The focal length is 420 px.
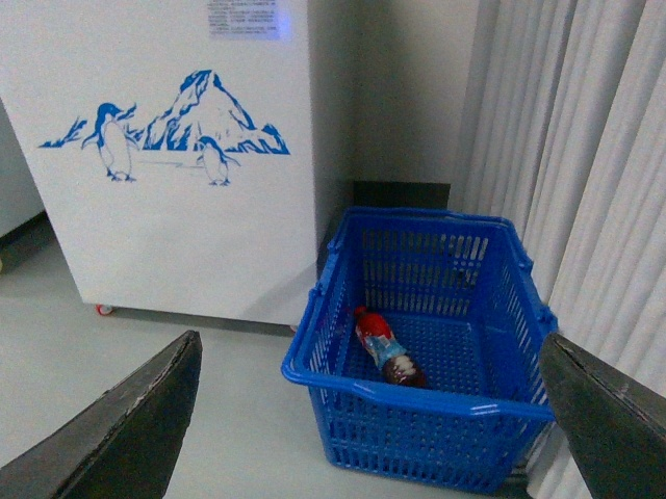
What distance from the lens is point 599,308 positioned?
0.462 meters

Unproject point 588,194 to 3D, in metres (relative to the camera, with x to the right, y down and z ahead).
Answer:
(0.300, -0.070, 0.483)

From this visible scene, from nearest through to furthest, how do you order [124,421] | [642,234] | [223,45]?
[124,421]
[642,234]
[223,45]

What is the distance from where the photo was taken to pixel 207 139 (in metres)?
0.639

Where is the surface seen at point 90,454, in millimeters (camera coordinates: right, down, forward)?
(-37, 31, 63)

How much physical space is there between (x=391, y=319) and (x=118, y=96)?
2.152ft

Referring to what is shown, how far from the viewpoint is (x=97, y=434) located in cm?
6.6

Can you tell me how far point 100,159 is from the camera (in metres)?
0.680

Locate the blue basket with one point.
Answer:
[415, 392]

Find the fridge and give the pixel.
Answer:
(155, 230)

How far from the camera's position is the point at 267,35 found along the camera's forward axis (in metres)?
0.553

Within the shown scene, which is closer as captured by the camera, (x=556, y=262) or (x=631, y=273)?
(x=631, y=273)

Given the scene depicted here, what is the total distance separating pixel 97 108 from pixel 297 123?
0.313 meters

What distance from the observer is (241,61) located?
57.2 cm

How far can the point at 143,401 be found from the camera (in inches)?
2.94

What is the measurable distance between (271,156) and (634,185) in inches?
18.43

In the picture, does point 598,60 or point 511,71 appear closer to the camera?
point 598,60

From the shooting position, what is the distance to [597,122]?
46.9cm

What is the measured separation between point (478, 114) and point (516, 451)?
2.412ft
